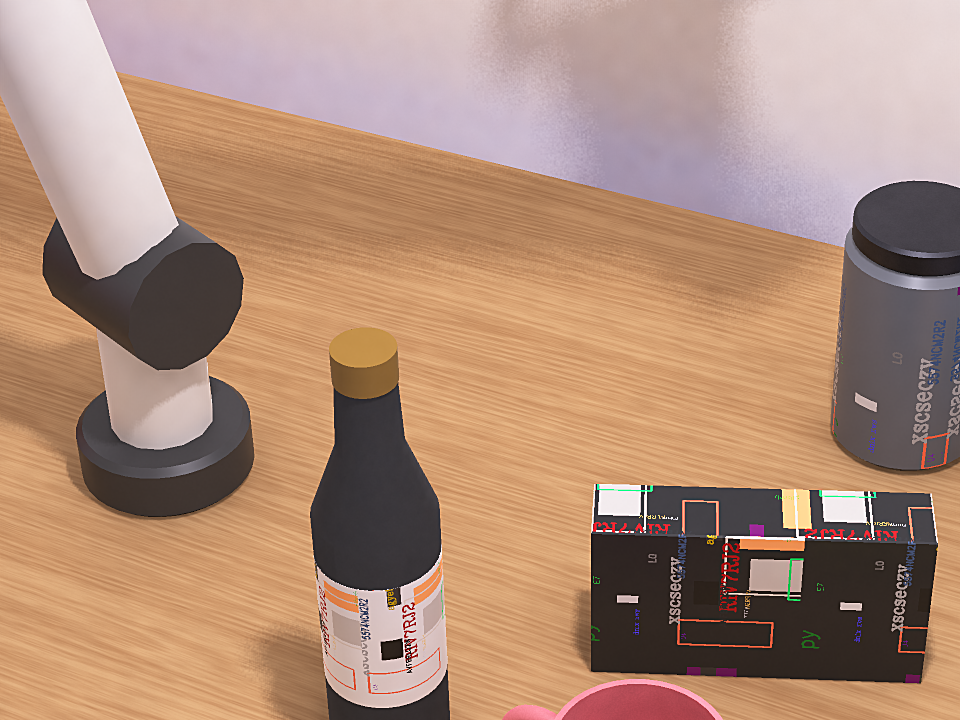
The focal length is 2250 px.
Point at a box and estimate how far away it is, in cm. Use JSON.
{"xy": [761, 582], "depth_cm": 110.0}
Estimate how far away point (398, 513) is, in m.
1.014
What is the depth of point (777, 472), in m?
1.271
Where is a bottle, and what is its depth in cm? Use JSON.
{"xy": [377, 549], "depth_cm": 101.5}
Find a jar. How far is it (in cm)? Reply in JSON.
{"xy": [900, 329], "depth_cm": 120.6}
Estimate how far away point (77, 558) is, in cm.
122.8
